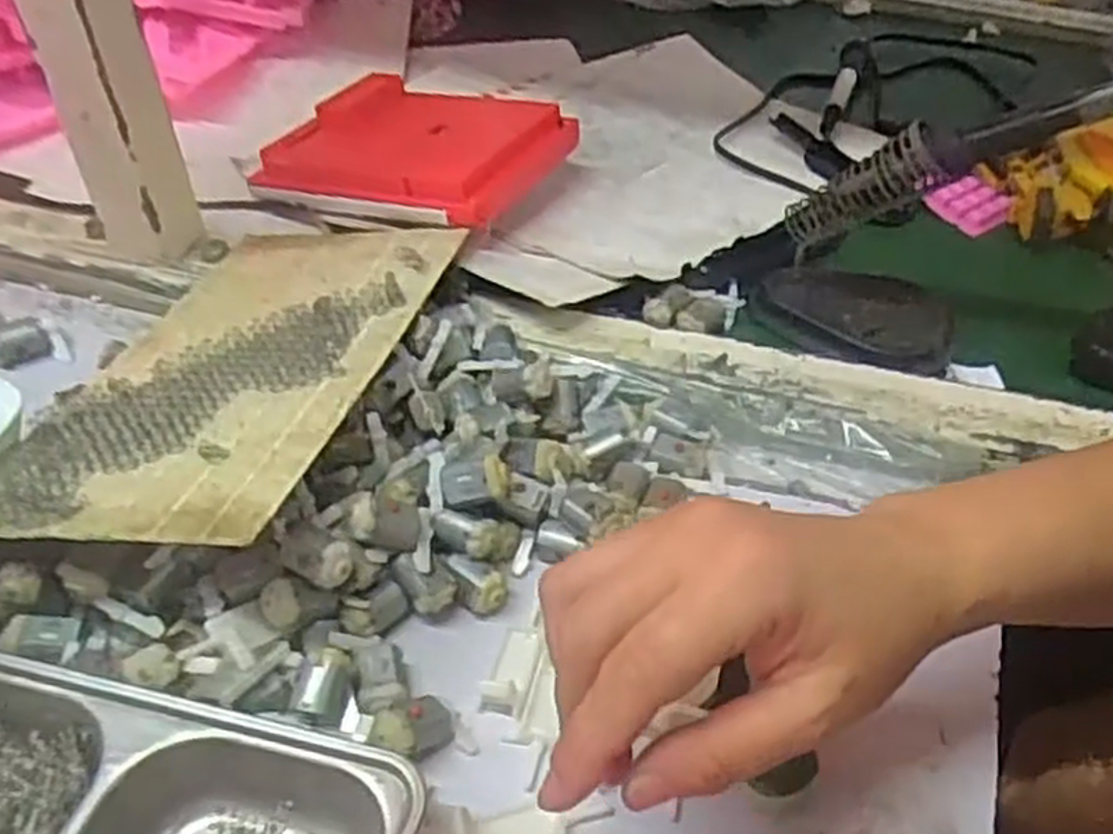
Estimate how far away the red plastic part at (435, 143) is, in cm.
60.5
